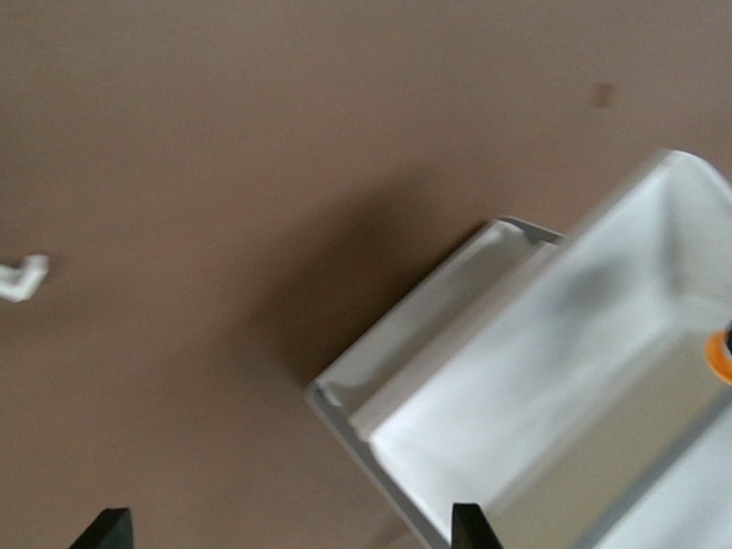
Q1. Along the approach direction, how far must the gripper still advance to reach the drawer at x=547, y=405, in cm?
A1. About 27.7 cm along the axis.

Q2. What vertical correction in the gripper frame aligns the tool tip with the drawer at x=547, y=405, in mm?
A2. Shift 39 mm down.

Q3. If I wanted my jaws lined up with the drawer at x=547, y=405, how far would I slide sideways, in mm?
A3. Probably 190 mm right.

